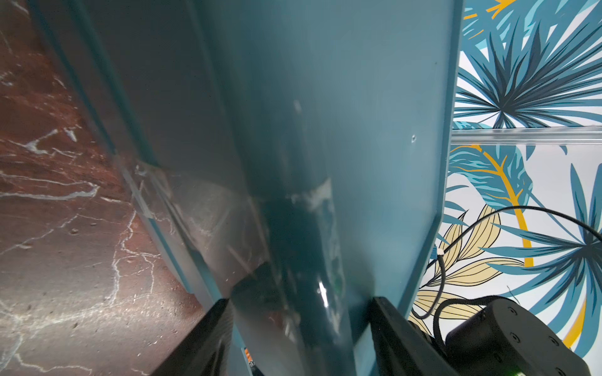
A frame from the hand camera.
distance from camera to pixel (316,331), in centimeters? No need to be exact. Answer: 7 centimeters.
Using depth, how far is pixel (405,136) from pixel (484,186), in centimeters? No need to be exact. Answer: 73 centimeters.
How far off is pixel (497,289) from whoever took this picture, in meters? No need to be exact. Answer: 0.55 meters.
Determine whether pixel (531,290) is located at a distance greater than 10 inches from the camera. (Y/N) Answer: Y.
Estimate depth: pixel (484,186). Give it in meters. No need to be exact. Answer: 0.62 meters.
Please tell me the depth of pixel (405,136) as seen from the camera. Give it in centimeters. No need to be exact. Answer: 9 centimeters.
